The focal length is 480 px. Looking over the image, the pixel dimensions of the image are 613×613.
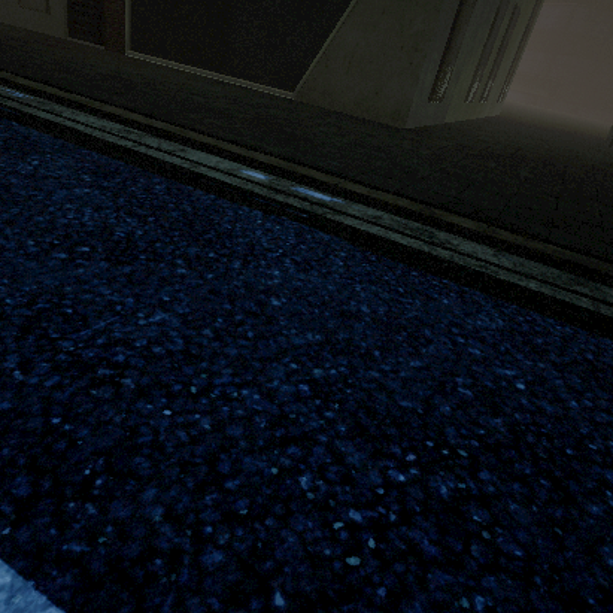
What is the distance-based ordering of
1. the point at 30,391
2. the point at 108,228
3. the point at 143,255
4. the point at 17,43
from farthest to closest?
the point at 17,43 → the point at 108,228 → the point at 143,255 → the point at 30,391

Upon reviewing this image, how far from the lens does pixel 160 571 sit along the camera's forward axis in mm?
912

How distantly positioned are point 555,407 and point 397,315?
2.42ft

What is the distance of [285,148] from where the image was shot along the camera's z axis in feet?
16.3

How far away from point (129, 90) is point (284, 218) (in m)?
4.39

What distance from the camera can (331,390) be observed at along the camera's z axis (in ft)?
5.28

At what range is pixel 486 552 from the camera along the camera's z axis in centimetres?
115

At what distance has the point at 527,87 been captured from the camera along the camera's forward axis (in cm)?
4352

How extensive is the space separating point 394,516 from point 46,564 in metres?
0.81

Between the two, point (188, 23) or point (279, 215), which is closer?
point (279, 215)

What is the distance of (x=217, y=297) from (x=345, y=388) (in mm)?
713

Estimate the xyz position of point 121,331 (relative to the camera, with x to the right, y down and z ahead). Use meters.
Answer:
(-0.66, 0.09, 1.64)

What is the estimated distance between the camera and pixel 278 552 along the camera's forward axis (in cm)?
102

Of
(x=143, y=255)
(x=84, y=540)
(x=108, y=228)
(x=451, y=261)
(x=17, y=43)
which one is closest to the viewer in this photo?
(x=84, y=540)

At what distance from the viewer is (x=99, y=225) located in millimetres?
2416

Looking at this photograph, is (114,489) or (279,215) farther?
(279,215)

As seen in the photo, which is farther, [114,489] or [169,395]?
[169,395]

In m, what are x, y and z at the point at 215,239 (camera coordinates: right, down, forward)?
(-0.50, -0.35, 2.59)

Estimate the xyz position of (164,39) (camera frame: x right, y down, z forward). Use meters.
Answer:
(-2.91, -5.33, 10.11)

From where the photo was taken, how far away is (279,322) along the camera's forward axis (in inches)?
76.3

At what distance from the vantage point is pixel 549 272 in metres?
3.30

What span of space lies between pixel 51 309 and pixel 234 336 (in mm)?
666

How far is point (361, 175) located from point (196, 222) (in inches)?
88.6
